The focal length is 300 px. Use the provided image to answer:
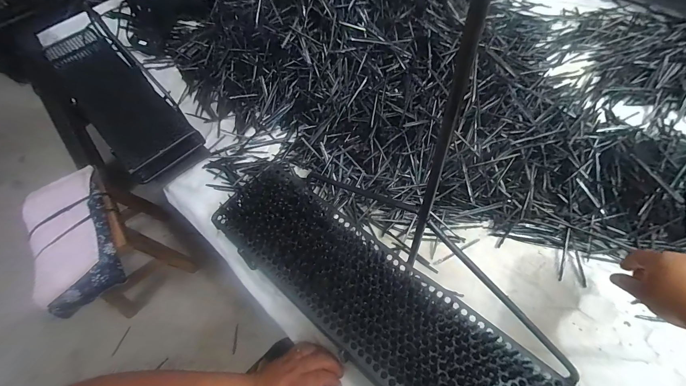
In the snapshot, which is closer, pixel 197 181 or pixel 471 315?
pixel 471 315

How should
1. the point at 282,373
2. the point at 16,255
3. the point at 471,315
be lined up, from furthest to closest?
1. the point at 16,255
2. the point at 282,373
3. the point at 471,315

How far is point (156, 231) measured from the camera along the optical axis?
113.3cm

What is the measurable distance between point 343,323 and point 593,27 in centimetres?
100.7

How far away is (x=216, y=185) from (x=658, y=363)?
75.9cm

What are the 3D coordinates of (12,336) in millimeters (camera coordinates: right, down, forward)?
(-988, 428, 908)

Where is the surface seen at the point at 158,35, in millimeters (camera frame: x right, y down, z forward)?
(-532, -454, 878)

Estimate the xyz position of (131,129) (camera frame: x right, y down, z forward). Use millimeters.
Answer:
(-720, -217, 1033)

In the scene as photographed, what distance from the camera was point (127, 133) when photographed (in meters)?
1.033

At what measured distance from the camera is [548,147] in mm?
505

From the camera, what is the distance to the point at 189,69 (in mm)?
815

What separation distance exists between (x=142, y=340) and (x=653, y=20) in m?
1.710

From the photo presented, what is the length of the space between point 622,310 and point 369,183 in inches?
17.06

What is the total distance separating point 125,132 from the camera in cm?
102.7

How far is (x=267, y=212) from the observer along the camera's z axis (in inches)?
18.43

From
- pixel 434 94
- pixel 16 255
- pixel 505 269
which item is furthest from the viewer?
pixel 16 255

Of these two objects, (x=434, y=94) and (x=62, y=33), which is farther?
(x=62, y=33)

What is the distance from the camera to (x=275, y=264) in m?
0.444

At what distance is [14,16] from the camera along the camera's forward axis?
1.435 metres

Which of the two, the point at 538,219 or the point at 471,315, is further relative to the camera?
the point at 538,219

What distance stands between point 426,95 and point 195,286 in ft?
3.063

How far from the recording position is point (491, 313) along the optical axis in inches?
18.10

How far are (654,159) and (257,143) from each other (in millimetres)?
716
